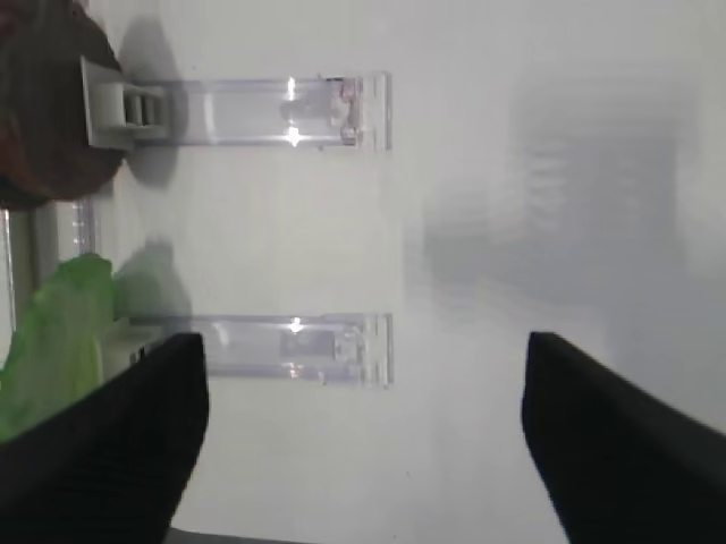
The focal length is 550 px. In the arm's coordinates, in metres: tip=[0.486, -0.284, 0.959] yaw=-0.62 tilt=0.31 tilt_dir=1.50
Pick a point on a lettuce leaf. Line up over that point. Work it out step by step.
Lettuce leaf: at (51, 340)
Spot straight below the gripper: (416, 265)
Offset right in the image ≈ -0.152 m
Offset up in the image ≈ -0.026 m
Image right, in the arm's axes = (cos(yaw), sin(yaw)) = (cos(-0.62), sin(-0.62)) = (0.814, -0.581)
Image up, in the arm's axes = (-sin(yaw), cos(yaw)) = (0.581, 0.814)
Move = offset right × image right + offset up × image up = -0.152 × (0.814, -0.581) + (-0.026) × (0.581, 0.814) = (-0.139, 0.067) m
Target = tip + move = (0.486, -0.284) + (-0.139, 0.067) = (0.347, -0.217) m
Distance to move = √((-0.139)² + 0.067²) = 0.154 m
Lined up already (within 0.02 m)? 0.154 ≥ 0.02, so no
